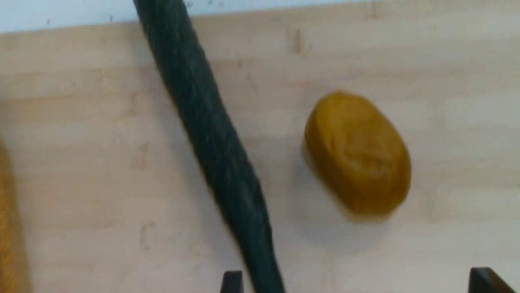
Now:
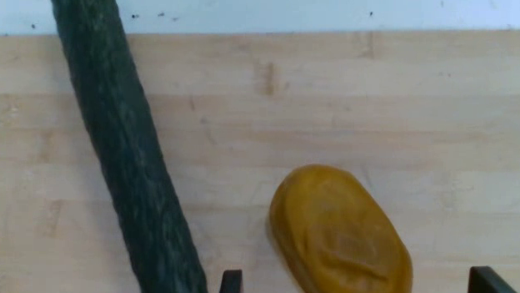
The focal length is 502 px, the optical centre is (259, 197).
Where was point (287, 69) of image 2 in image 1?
[311, 33]
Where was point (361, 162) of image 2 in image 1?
[371, 97]
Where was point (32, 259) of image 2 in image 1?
[129, 185]
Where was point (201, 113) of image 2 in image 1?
[246, 71]
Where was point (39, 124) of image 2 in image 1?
[125, 89]
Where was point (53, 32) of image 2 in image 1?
[132, 18]
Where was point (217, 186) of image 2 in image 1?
[263, 123]
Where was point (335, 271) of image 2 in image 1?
[354, 162]
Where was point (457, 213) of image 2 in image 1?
[445, 128]
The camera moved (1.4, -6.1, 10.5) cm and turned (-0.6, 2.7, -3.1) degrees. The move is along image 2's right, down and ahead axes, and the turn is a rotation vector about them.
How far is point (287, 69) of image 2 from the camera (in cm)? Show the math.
Same point in image 1: (311, 33)
Lens distortion: small
Corrected for the turn = (311, 33) rotated by (0.6, -2.7, 3.1) degrees = (296, 30)
Parallax in y = 30 - 69 = -39 px
Pixels from centre = 30 - 197 = -167 px
Depth = (focal length · move down - pixels from centre · move ahead) / parallax = (502 · (-6.1) - (-167) · 10.5) / (-39) = (-3062.2 - (-1753.5)) / (-39) = -1308.7 / (-39) = 33.6 cm
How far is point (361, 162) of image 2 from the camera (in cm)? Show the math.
Same point in image 1: (371, 97)
Lens distortion: small
Corrected for the turn = (371, 97) rotated by (0.6, -2.7, 3.1) degrees = (352, 98)
Parallax in y = 98 - 162 = -64 px
Pixels from centre = 98 - 197 = -99 px
Depth = (focal length · move down - pixels from centre · move ahead) / parallax = (502 · (-6.1) - (-99) · 10.5) / (-64) = (-3062.2 - (-1039.5)) / (-64) = -2022.7 / (-64) = 31.6 cm
